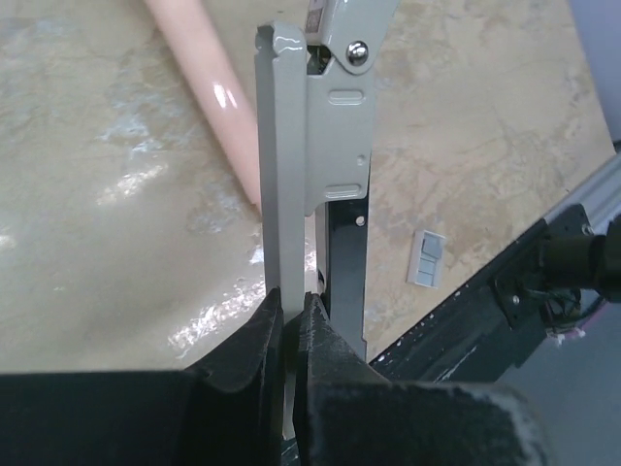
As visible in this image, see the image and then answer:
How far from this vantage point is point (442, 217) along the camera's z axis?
0.401 metres

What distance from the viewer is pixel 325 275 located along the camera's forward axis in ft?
0.426

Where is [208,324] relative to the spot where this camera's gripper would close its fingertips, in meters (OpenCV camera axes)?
(-0.075, 0.043, 0.140)

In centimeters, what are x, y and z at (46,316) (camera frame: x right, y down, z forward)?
(-17.5, 5.2, 24.2)

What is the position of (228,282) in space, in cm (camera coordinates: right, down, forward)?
(-6.9, 3.6, 29.6)

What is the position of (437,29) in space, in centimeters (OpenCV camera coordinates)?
(13.1, -22.5, 40.9)

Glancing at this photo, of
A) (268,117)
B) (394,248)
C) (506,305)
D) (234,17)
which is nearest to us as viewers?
(268,117)

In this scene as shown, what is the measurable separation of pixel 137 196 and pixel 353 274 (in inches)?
7.96

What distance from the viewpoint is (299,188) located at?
101 millimetres

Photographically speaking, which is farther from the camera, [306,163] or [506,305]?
[506,305]

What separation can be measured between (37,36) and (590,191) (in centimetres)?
63.3

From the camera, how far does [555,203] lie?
49.1cm

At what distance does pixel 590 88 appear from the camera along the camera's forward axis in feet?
1.772

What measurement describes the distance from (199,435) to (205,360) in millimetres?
46

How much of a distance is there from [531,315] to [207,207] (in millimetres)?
388

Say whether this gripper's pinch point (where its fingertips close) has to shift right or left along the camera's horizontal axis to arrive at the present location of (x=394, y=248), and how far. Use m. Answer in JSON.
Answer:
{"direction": "right", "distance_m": 0.084}

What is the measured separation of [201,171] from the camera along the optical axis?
0.290 meters

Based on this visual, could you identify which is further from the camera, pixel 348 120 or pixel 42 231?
pixel 42 231

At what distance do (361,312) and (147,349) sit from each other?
19.7 centimetres

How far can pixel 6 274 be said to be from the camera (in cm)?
23.4

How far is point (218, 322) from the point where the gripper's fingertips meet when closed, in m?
0.164

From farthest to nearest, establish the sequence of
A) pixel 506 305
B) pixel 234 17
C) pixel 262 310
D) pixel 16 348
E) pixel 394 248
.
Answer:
pixel 506 305 → pixel 394 248 → pixel 234 17 → pixel 16 348 → pixel 262 310

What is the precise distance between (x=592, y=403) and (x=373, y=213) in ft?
1.382

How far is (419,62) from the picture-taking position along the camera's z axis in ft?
1.295

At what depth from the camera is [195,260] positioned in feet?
0.938

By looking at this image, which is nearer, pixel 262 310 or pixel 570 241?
pixel 262 310

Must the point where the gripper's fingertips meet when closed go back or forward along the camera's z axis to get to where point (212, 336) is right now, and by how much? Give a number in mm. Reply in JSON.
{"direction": "forward", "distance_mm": 141}
